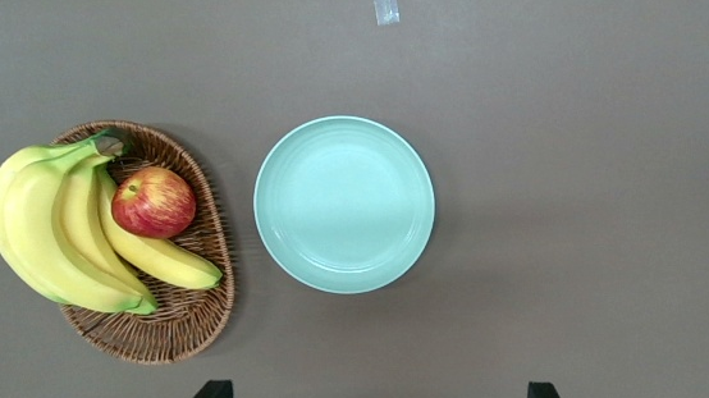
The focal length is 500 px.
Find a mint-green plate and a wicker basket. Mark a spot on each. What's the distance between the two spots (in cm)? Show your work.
Mint-green plate: at (343, 205), depth ≈ 56.3 cm
Wicker basket: at (206, 296), depth ≈ 57.7 cm
Gap in the image plane ≈ 19.4 cm
Depth gap = 57.7 − 56.3 = 1.4 cm
Total distance = √(gap in the image plane² + depth gap²) = √(19.4² + 1.4²) = 19.5 cm
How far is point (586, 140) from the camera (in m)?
0.552
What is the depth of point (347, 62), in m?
0.537
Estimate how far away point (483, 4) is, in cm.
52.5
